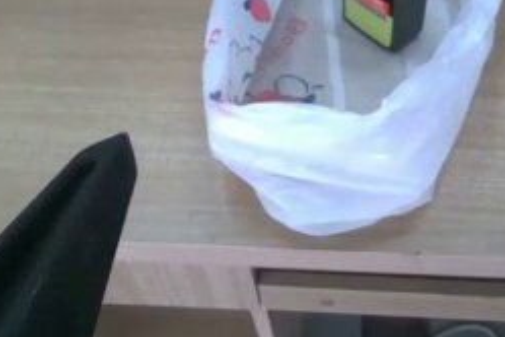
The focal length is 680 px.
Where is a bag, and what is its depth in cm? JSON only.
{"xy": [335, 114], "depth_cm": 38.5}
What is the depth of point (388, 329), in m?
1.159
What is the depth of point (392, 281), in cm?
52.0
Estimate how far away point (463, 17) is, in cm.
50.6
